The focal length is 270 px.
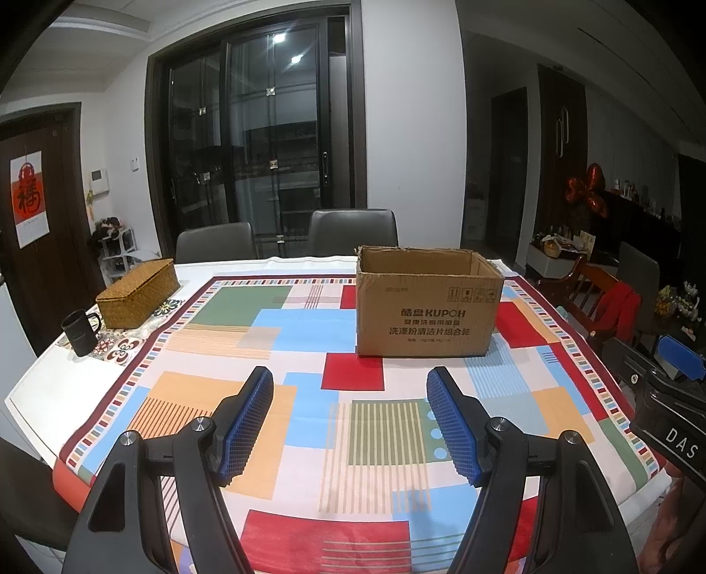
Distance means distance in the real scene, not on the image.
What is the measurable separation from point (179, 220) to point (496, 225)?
3.503 metres

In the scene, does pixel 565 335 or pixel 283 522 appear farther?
pixel 565 335

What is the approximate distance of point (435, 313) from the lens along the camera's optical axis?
0.394 meters

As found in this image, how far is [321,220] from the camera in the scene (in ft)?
3.637

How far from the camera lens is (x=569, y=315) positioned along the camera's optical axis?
0.821 m

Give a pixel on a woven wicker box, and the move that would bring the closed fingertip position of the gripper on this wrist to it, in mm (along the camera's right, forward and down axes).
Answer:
[139, 293], offset (-534, 407, -52)

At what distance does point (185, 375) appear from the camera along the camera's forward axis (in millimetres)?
403

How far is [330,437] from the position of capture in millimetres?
313

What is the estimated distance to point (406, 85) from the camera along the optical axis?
1.127m

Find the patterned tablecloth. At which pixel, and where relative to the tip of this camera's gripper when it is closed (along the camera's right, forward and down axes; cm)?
(282, 335), offset (-12.9, 37.7, 3.2)

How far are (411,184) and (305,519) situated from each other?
5.061 feet

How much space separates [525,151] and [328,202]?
225.5 cm

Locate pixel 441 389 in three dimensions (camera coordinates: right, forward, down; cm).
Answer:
(3.6, 10.0, 3.5)

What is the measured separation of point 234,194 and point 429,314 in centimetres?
165.6

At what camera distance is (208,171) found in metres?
1.536

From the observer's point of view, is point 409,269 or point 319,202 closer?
point 409,269

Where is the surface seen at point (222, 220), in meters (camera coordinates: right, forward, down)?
(-0.903, 1.713, -0.564)

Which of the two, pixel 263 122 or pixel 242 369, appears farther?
pixel 263 122

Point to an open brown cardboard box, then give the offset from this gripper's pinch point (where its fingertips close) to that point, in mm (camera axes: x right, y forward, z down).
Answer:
(426, 311), offset (114, 264, -18)

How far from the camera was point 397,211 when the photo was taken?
149.8 cm

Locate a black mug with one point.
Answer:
(81, 331)
